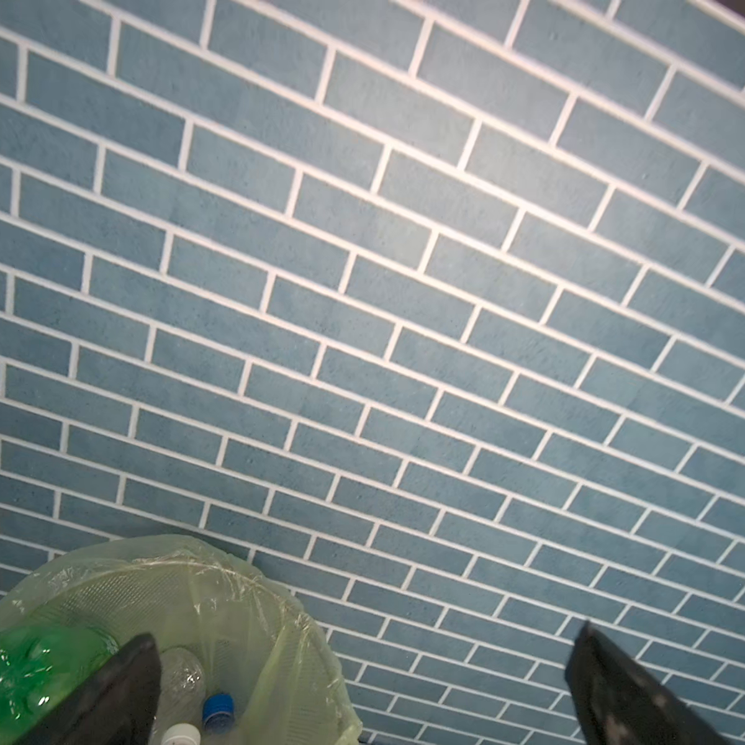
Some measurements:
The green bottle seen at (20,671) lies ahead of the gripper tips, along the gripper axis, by 12.2 cm.
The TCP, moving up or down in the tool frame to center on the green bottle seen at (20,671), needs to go 19.2 cm down.
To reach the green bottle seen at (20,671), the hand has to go left.
